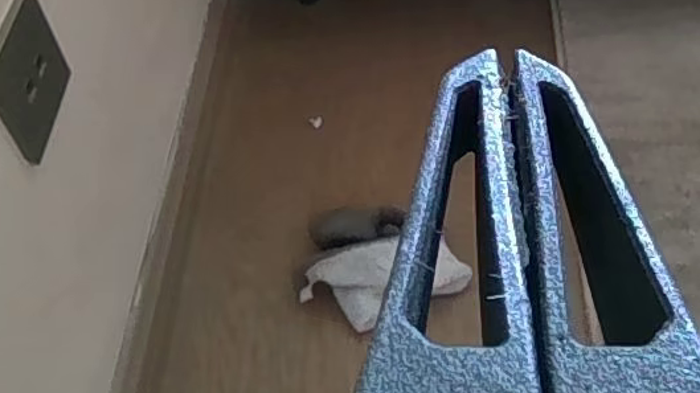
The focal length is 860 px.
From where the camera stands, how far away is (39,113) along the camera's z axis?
0.585 meters

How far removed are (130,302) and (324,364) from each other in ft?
0.612

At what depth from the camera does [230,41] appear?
105.9 centimetres

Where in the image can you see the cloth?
(377,269)

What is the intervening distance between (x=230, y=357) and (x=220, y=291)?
2.87 inches

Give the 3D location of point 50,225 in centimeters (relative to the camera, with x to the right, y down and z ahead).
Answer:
(-20.4, 1.9, 61.7)

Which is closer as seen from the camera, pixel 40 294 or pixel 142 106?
pixel 40 294

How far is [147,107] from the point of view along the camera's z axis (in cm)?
81.5

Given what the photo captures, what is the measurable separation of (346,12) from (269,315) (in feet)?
1.397

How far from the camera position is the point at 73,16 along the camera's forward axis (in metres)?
0.639

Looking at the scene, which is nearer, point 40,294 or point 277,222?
point 40,294

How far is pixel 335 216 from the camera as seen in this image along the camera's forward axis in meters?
0.897

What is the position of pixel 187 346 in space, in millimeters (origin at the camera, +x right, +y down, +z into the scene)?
(-153, 141, 853)

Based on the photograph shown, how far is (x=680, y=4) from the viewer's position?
1054 millimetres

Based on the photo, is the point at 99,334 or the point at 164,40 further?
the point at 164,40

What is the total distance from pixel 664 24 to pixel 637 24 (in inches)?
1.38

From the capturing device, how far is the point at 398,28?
3.529ft

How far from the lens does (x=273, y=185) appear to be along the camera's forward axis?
0.953 metres
